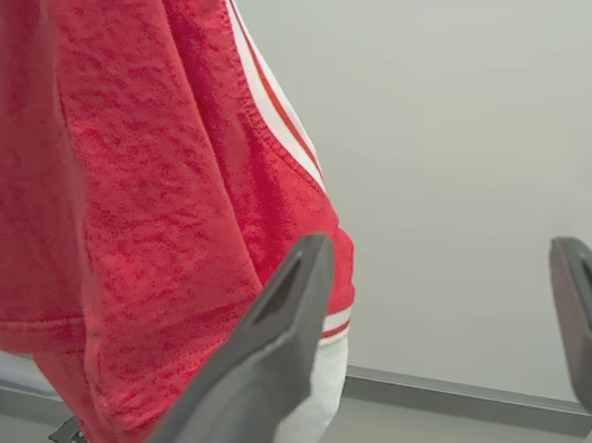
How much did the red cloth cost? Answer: Can't tell from the photo.
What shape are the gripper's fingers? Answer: They are narrow and elongated, with rounded tips.
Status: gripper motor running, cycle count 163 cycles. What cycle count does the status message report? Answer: 163 cycles.
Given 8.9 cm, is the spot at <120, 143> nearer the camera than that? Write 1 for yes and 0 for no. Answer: 0
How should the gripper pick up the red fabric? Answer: Pinch a fold gently and lift slowly.
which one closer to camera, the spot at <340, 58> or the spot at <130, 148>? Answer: the spot at <130, 148>
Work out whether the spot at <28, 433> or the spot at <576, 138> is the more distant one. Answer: the spot at <28, 433>
